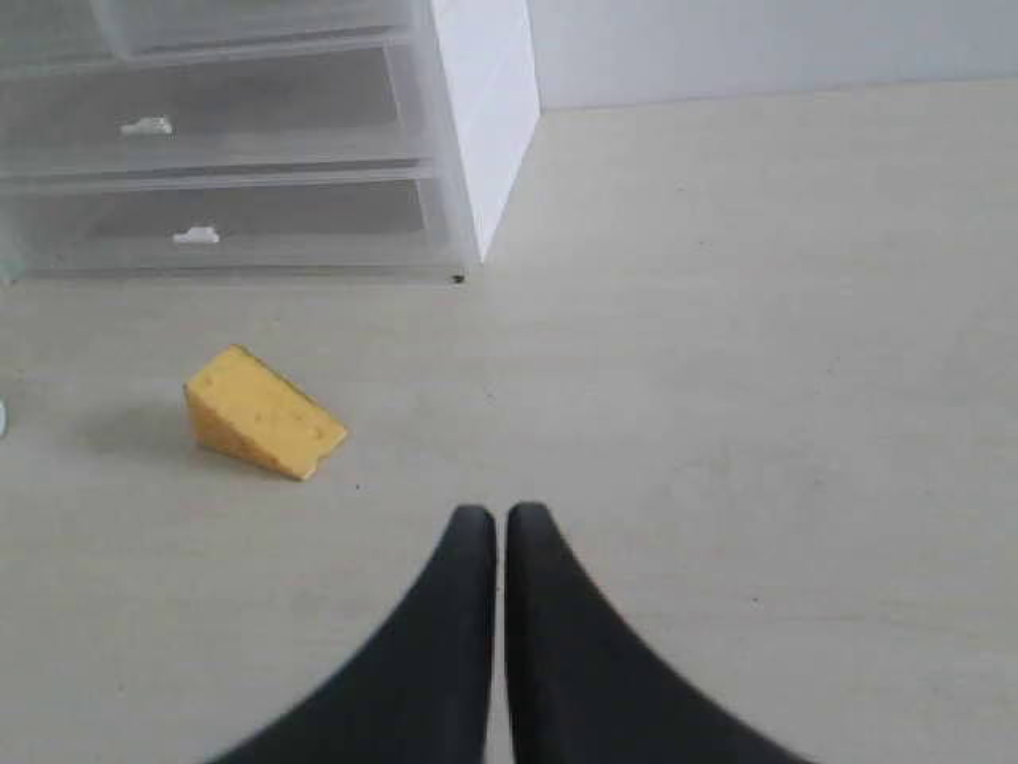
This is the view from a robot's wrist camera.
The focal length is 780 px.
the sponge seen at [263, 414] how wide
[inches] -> approx. 1.8 inches
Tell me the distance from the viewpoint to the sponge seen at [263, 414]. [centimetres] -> approx. 36.3 centimetres
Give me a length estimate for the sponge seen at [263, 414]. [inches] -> approx. 2.7 inches
